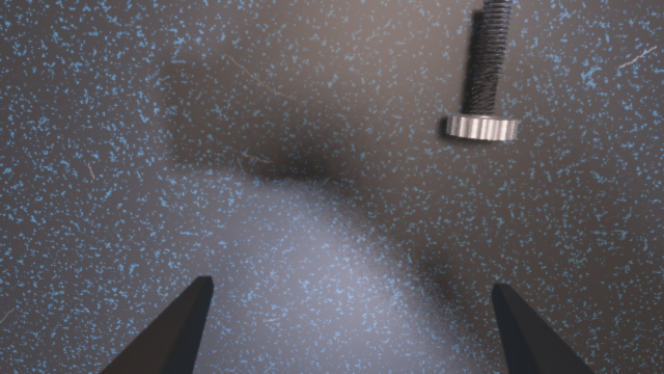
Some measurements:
Distance from the bolt at (488,80) to pixel (163,132) in centimeters? No need to be exact. Number only.
13
Looking at this photo, what's the depth of the bolt at (488,80) in centimeters? No need to be exact. Number only.
14
At what distance from the camera does pixel (163,132) appear in centimeters? No need to be exact. Number only.
17
